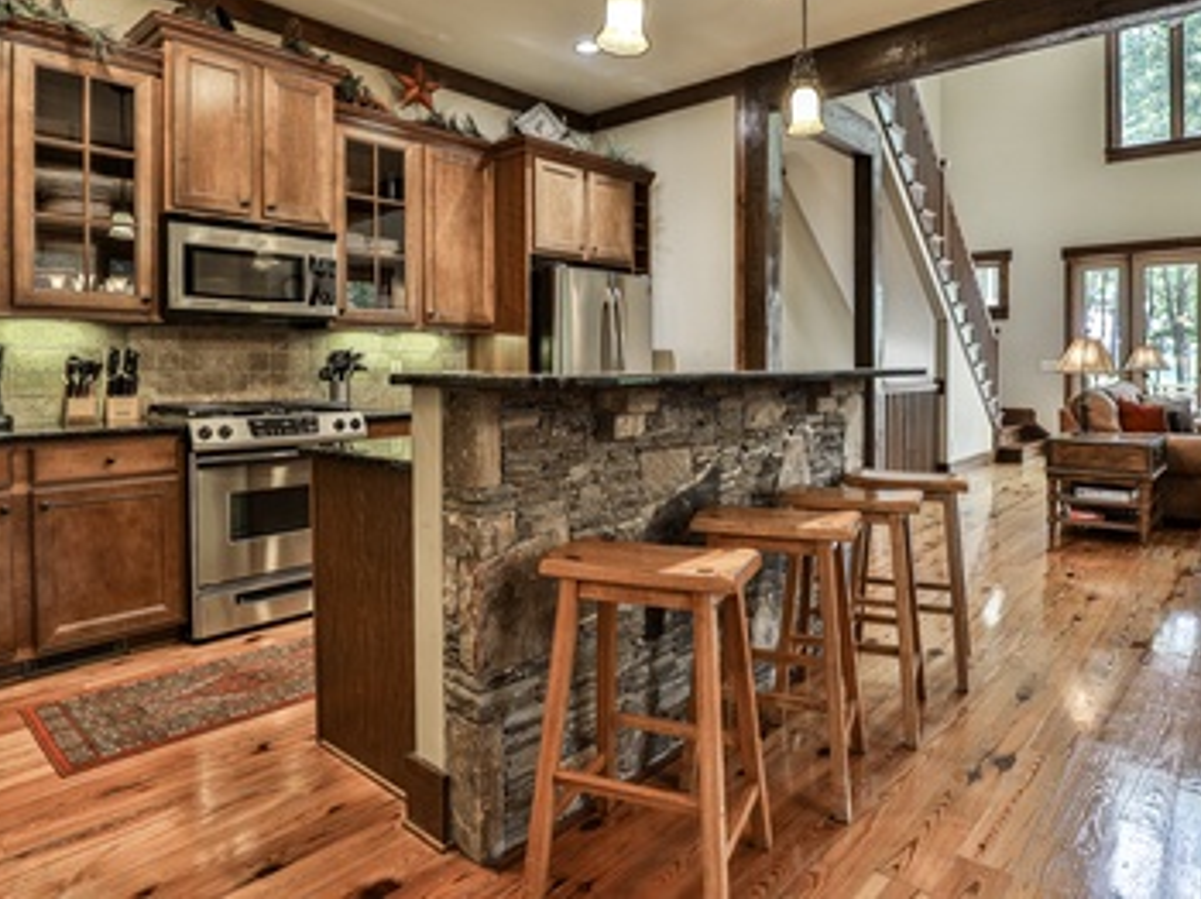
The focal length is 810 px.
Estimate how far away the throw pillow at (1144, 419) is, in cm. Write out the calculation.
Edges: (1118, 416), (1168, 418)
Physical span ≈ 35.6 cm
Span in the image = √((1168 - 1118)² + (418 - 416)²) = 50 px
Distance from the camera = focal length · physical span / span in the image = 810 · 35.6 / 50 = 576.7 cm
